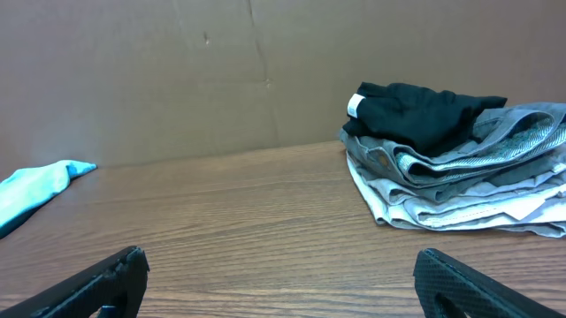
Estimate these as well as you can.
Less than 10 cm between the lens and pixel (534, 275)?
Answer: No.
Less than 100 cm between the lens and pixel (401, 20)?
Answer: Yes.
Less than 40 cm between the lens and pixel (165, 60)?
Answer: No.
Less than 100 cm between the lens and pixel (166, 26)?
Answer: Yes.
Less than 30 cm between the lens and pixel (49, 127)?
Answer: No.
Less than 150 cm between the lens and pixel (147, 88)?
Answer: Yes.
